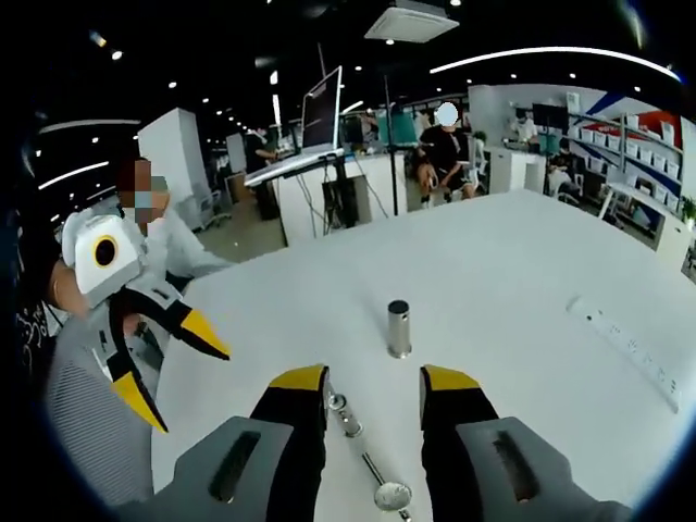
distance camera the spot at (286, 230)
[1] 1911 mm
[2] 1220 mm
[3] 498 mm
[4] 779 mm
1
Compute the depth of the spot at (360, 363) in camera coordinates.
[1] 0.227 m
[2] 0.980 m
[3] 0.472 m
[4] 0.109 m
1
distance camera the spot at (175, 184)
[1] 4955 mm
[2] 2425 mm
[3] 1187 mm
2
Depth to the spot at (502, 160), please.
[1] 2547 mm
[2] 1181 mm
1
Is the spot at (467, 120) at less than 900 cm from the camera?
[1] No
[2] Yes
2
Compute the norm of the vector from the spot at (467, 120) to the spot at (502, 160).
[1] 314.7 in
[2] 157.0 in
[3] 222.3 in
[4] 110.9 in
4
